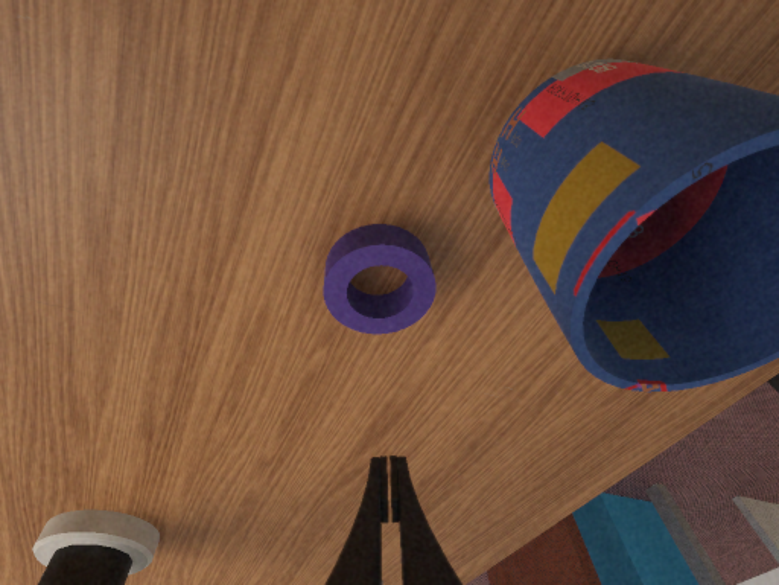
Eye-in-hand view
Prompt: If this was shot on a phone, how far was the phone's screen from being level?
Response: roughly 38 degrees

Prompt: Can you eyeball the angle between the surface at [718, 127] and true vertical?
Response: roughly 0 degrees

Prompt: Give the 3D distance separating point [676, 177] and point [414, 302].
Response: roughly 12.6cm

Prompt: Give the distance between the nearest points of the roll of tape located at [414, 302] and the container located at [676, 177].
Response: roughly 3.8cm

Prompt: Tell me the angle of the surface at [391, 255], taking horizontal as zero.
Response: roughly 1 degree

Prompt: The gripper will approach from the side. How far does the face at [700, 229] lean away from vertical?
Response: roughly 2 degrees

